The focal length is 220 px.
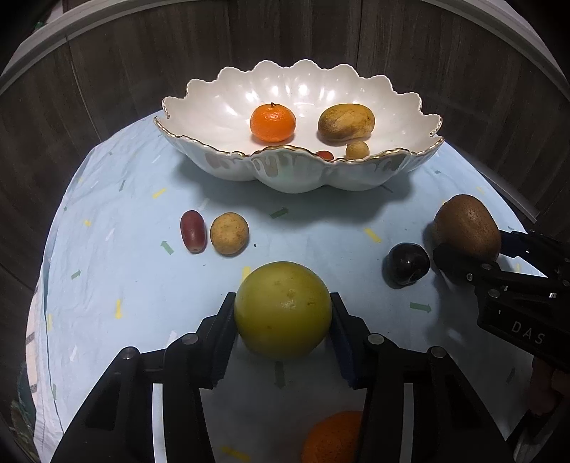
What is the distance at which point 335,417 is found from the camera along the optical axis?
74 millimetres

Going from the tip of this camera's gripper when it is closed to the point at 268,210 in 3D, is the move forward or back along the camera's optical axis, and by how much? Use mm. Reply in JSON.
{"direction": "forward", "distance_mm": 36}

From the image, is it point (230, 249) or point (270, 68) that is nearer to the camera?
point (230, 249)

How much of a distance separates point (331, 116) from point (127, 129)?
1.130 feet

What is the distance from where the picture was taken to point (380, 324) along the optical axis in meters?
0.114

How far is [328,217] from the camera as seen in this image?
16.2 centimetres

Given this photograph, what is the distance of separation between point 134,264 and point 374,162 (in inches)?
6.89

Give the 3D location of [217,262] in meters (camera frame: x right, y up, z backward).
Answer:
(-0.043, -0.013, -0.142)

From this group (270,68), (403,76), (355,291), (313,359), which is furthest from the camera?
(403,76)

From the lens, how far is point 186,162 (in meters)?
0.207

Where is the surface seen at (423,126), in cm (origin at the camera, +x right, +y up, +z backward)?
(14.2, 11.7, -16.5)

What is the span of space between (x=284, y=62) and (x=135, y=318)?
23.94 inches

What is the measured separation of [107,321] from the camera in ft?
0.363

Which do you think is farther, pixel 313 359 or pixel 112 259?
pixel 112 259

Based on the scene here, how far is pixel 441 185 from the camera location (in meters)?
0.184

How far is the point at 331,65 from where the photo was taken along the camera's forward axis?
37.4cm

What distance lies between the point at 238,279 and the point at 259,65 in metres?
0.305

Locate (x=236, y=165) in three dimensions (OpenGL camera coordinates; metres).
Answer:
(-0.027, 0.046, -0.124)

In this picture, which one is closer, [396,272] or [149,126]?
[396,272]

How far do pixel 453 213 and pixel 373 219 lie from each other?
0.065m

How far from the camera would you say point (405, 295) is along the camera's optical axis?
0.124 meters

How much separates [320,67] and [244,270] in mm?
513

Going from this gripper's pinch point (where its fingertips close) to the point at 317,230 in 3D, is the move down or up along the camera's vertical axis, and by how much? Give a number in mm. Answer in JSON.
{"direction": "up", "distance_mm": 44}

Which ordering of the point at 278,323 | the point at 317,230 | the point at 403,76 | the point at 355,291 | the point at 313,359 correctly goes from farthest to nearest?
the point at 403,76
the point at 317,230
the point at 355,291
the point at 313,359
the point at 278,323

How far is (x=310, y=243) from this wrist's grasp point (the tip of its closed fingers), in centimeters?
4.3

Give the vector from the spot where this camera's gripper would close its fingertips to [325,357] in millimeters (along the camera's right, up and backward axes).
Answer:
(24, -28, 25)

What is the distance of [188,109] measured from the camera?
7.61 inches
